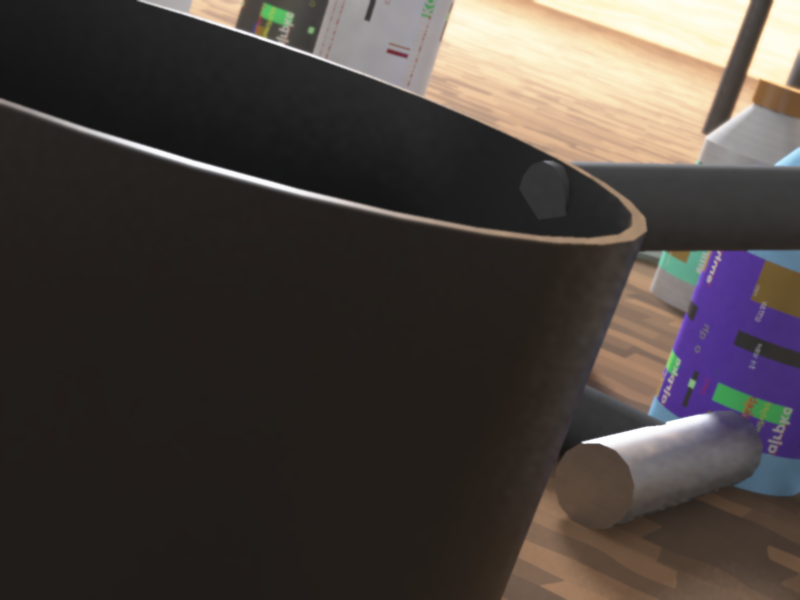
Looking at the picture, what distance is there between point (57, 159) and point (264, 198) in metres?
0.032

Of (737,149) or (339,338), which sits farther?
(737,149)

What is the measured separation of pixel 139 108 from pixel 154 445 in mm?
195

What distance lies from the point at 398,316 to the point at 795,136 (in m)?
0.653

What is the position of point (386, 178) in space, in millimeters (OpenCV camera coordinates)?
(-4, -32, 436)

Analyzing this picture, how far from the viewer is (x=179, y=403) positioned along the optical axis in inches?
10.37

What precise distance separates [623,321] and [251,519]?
1.846 ft

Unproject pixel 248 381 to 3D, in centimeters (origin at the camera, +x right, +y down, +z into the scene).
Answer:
(-2.4, 1.3, 26.5)

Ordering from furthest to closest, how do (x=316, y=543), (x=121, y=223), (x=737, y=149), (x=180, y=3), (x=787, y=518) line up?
1. (x=737, y=149)
2. (x=180, y=3)
3. (x=787, y=518)
4. (x=316, y=543)
5. (x=121, y=223)

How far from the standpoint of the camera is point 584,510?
1.671ft

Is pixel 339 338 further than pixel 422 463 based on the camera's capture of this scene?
No

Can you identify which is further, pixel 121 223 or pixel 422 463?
pixel 422 463

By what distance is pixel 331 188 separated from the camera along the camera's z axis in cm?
44.3

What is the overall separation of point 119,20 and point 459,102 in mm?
1089

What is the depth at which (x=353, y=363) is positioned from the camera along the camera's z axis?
271mm

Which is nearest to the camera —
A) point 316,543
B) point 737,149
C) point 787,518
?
point 316,543

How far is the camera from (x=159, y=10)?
43.7 centimetres

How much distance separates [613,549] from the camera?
0.499 meters

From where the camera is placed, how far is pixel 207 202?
0.254 metres

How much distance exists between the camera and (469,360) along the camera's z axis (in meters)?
0.285

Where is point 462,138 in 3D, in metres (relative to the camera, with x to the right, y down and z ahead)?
(0.016, -0.041, 0.423)

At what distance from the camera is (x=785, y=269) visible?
58.8cm

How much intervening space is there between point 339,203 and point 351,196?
18.2 centimetres
